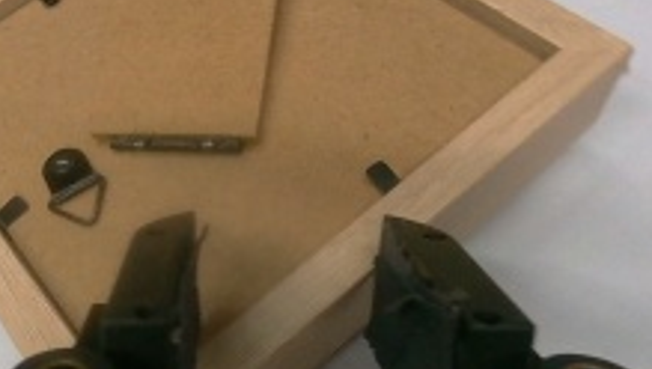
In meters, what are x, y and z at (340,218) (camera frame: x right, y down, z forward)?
(0.002, 0.006, 0.109)

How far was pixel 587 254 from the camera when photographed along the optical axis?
143 millimetres

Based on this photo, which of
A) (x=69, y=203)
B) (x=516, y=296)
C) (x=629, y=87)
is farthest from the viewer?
(x=629, y=87)

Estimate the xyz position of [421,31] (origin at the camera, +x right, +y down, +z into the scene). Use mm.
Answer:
(18, -30, 137)

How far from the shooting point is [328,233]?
10.7 cm

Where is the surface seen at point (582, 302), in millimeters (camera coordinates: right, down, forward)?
(50, 24, 137)

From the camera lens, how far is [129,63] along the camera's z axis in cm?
12.8

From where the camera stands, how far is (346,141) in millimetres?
119

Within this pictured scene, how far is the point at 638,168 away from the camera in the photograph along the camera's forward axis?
0.505 ft

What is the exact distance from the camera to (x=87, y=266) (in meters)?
0.11

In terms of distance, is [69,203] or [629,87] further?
[629,87]

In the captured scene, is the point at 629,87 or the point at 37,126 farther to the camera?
the point at 629,87

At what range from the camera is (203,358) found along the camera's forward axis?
0.300 feet

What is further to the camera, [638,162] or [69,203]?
[638,162]

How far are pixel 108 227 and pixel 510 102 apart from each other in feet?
0.24

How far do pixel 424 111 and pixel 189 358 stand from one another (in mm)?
66

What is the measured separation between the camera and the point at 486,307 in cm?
7.5

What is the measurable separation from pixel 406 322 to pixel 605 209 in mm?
80

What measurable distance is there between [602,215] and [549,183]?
0.01m

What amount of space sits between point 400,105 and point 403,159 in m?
0.01

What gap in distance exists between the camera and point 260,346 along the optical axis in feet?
0.30

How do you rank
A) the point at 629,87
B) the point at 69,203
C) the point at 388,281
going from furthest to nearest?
the point at 629,87 → the point at 69,203 → the point at 388,281
